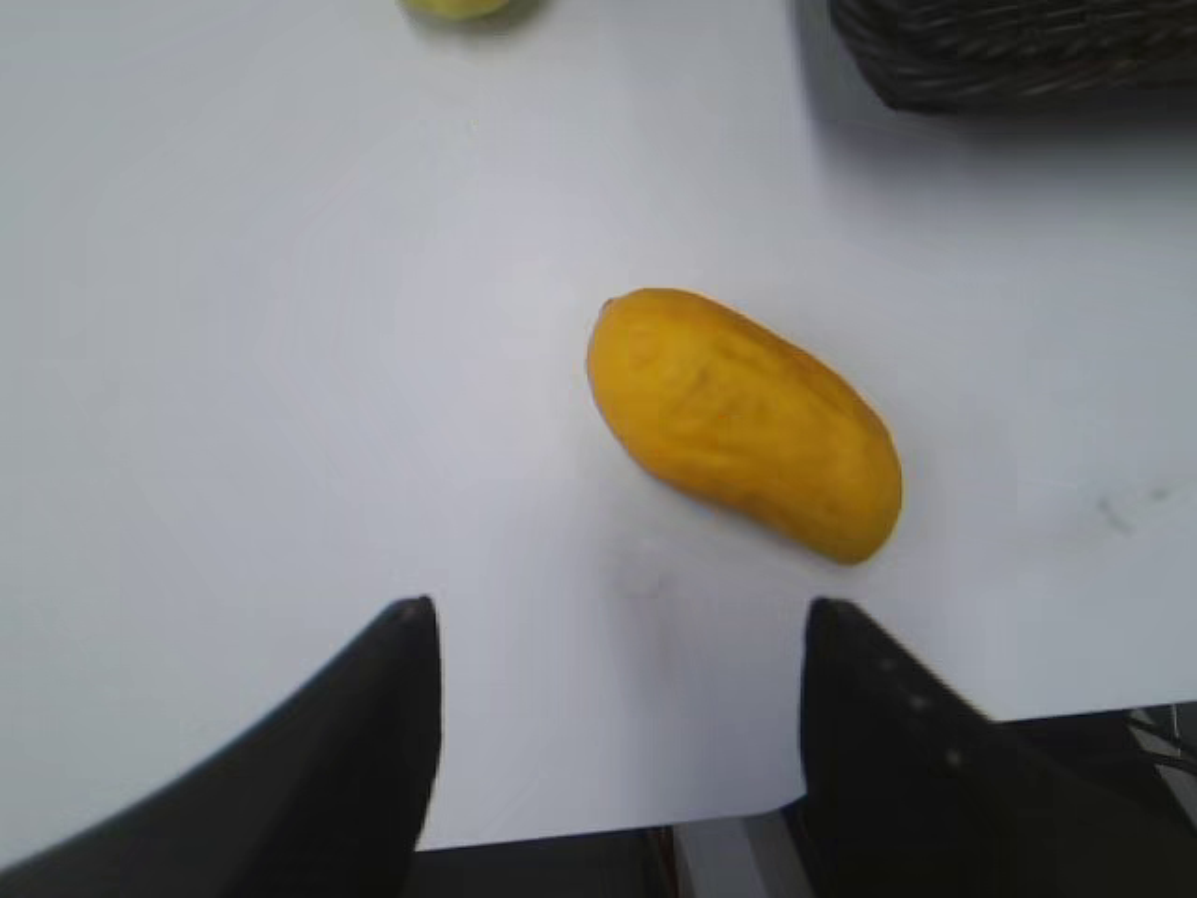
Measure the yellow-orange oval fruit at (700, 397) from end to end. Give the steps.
Physical span ≈ 11.3 cm
Endpoints: (592, 343), (900, 497)
Span in the image = √((900 - 592)² + (497 - 343)²) = 344 px
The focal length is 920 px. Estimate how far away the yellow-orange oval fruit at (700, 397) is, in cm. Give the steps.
Distance from the camera = focal length · physical span / span in the image = 920 · 11.3 / 344 = 30.2 cm
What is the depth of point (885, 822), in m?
0.089
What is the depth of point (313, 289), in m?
0.355
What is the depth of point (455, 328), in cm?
35.0
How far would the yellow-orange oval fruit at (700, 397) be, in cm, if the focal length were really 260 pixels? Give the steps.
Distance from the camera = focal length · physical span / span in the image = 260 · 11.3 / 344 = 8.5 cm
